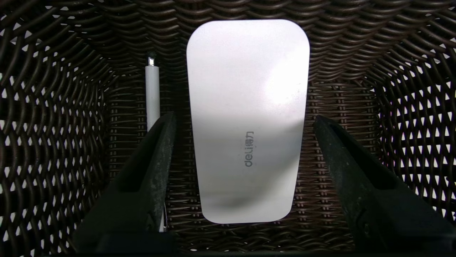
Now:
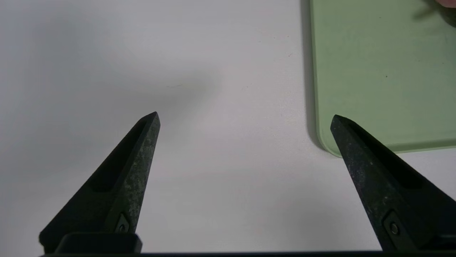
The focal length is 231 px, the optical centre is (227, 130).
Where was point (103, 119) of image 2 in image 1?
out of view
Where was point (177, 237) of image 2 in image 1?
out of view
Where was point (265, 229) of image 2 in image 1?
out of view
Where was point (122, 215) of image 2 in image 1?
on the gripper
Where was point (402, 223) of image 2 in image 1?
on the gripper
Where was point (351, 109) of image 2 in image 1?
out of view
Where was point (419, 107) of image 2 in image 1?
out of view
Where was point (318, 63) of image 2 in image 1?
out of view
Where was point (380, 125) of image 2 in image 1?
out of view
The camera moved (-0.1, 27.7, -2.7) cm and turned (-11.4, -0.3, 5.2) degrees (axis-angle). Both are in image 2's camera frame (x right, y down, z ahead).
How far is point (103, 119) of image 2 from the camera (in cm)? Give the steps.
Match in image 1: out of view, so can't triangulate
Estimated depth ≈ 24.4 cm
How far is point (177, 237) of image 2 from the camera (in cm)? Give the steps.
Match in image 1: out of view, so can't triangulate
Estimated depth ≈ 26.0 cm
